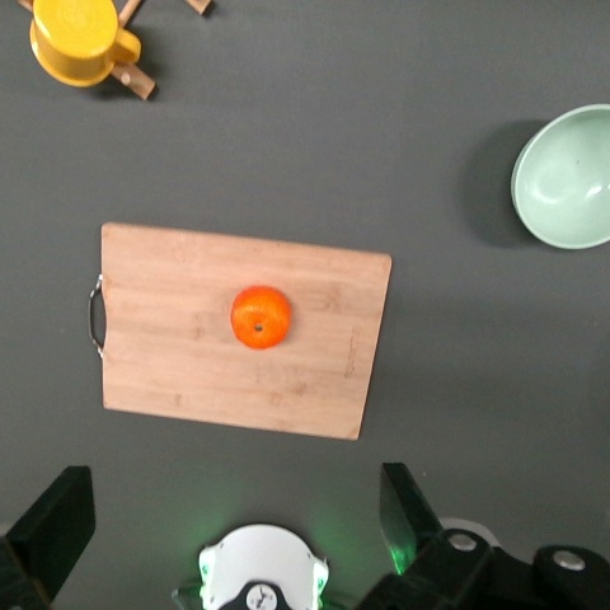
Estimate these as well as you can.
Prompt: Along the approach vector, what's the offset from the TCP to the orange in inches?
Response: 14.3 in

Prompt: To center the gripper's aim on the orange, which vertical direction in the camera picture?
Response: Up

